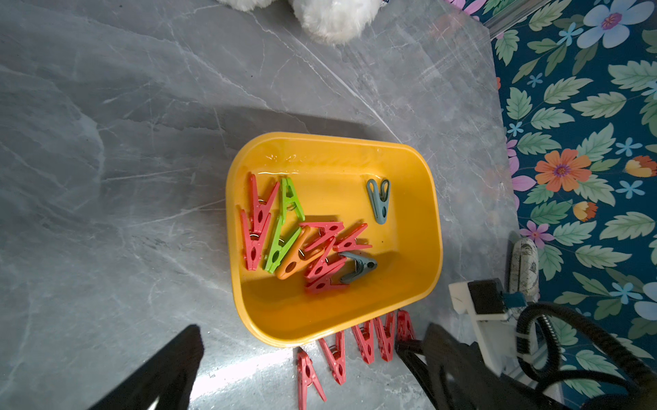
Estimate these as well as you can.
(1) Which of the gripper's sides, right or left, faces the grey-blue clothespin at column 379, row 198 from the wrist camera's view?
Solution: right
(2) If this photo were rotated 180 degrees, which would then sit nearer the bottom edge, the grey-blue clothespin at column 379, row 198 or the red clothespin at column 309, row 379?
Solution: the grey-blue clothespin
(3) To reach the green clothespin at column 277, row 251 starting at the grey-blue clothespin at column 379, row 198, which would be the wrong way to move in the image, left or right?
Solution: right
(4) From the camera's perspective, if the gripper moves sideways to knock the green clothespin at column 277, row 251 aside, is the gripper side farthest from the green clothespin at column 277, row 251 its right or left?
Solution: right
